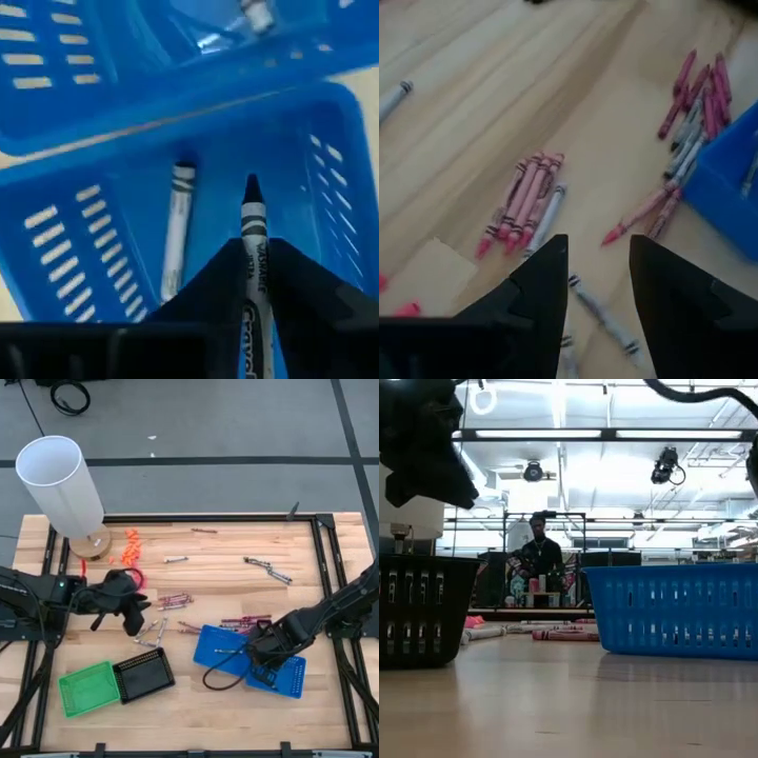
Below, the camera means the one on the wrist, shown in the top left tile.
What's the distance from my viewpoint to the grey crayon near (253, 227)?
=> ~10.3 centimeters
what sideways move puts the gripper in line with the grey crayon near (253, 227)?
=> left 0.2 centimeters
For alignment with the grey crayon near (253, 227), how much vertical motion in the tool frame does the gripper need?
=> up 0.9 centimeters
